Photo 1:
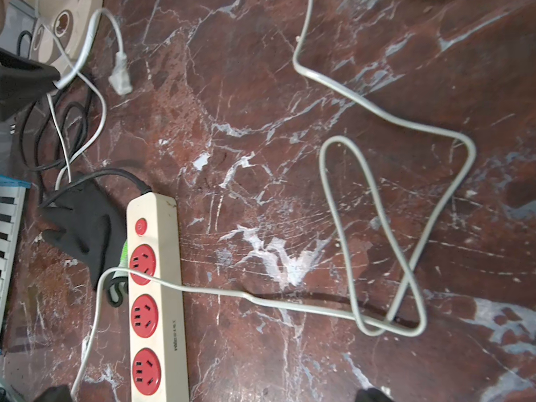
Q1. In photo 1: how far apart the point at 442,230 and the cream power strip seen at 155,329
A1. Around 22.3 centimetres

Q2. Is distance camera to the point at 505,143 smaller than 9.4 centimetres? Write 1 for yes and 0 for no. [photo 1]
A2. 0

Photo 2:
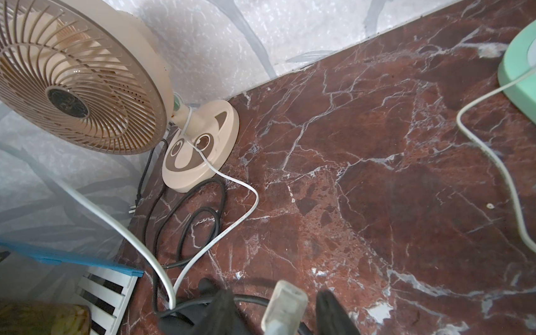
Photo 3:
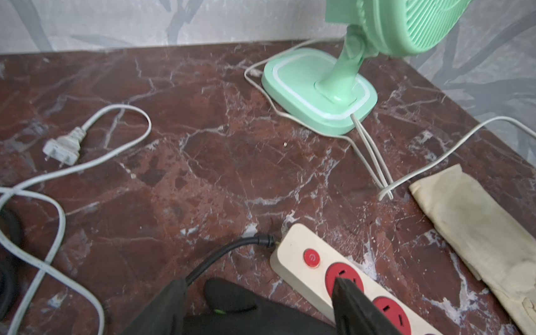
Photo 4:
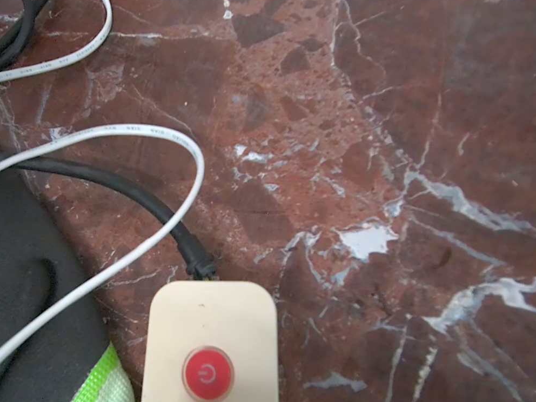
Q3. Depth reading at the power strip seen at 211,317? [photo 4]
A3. Around 12.4 centimetres

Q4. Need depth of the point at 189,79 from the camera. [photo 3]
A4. Around 35.6 centimetres

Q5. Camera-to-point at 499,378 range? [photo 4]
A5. Around 14.7 centimetres

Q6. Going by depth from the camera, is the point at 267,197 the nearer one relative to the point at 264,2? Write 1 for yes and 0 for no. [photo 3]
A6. 1

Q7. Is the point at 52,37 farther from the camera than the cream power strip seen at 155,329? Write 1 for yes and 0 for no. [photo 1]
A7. 1

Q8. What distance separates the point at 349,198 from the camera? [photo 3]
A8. Around 28.9 centimetres

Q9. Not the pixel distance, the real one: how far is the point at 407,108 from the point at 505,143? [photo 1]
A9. Around 5.4 centimetres

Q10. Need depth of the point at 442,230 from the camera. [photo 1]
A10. Around 20.0 centimetres

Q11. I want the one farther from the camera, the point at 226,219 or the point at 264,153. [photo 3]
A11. The point at 264,153

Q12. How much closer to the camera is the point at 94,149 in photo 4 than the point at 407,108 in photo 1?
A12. 3.3 centimetres

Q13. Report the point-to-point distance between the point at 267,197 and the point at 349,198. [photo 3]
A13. Around 11.4 centimetres

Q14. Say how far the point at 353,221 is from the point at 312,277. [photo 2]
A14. Around 7.4 centimetres

